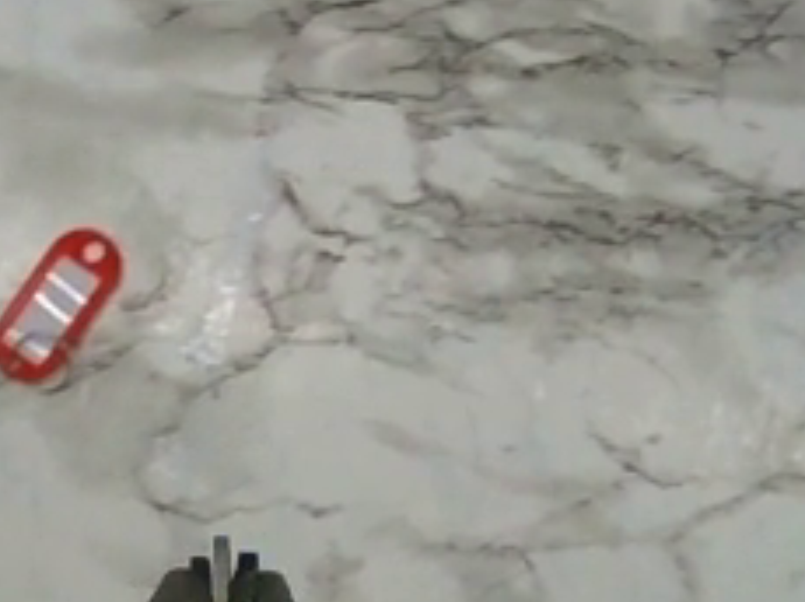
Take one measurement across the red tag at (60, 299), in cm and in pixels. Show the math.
Real size ~ 4.9 cm
Edges: (7, 375), (106, 235)
Size in the image = sqrt((106 - 7)**2 + (375 - 235)**2) = 171 px
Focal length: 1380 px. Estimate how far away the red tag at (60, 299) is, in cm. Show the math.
Depth = focal length * real size / size in the image = 1380 * 4.9 / 171 = 39.5 cm
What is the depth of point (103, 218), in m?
0.399
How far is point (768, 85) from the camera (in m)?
0.388
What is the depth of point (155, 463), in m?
0.393
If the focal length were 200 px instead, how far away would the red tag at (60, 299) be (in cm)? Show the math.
Depth = focal length * real size / size in the image = 200 * 4.9 / 171 = 5.7 cm
